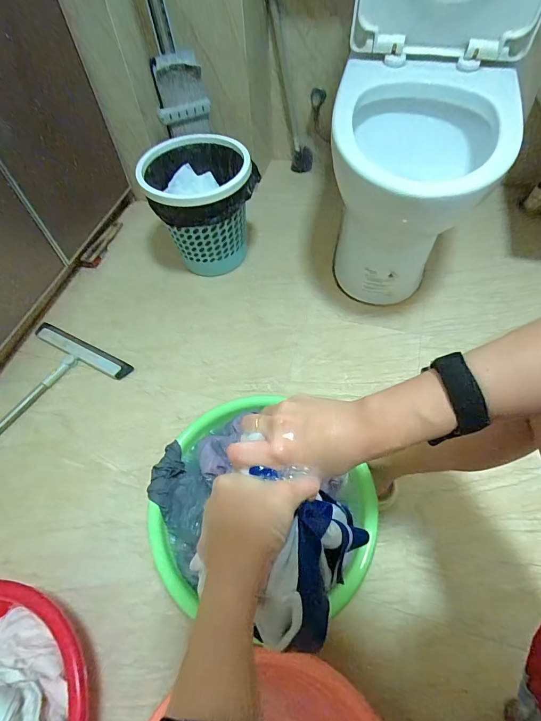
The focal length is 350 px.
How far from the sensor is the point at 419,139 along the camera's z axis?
84.4 centimetres

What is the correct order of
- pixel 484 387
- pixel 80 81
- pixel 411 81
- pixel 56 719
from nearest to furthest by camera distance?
pixel 484 387 → pixel 56 719 → pixel 411 81 → pixel 80 81

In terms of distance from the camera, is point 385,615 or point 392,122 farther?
point 392,122

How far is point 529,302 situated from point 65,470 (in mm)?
1174

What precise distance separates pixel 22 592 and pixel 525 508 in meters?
0.869

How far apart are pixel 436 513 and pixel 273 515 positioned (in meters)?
0.540

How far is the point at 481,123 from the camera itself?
817mm

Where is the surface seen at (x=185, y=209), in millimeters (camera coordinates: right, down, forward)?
(-192, -342, 797)

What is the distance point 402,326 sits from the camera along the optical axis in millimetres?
892

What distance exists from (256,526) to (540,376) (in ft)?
0.768

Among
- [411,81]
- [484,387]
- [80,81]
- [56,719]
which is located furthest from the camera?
[80,81]

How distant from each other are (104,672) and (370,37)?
1309 millimetres

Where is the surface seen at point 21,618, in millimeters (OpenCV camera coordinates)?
(-383, 397, 541)

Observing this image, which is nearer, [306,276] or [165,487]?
[165,487]

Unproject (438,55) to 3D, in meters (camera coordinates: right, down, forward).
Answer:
(0.363, -0.661, 0.761)

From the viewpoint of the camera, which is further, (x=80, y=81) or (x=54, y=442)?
(x=80, y=81)

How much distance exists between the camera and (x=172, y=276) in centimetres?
100.6

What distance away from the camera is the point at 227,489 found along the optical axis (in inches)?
11.49

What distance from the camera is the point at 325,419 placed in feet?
1.002

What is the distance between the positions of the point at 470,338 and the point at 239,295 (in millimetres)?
589

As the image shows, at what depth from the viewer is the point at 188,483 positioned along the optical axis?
60.8 centimetres

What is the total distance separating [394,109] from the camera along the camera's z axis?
780 millimetres

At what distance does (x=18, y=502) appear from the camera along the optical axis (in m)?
0.700
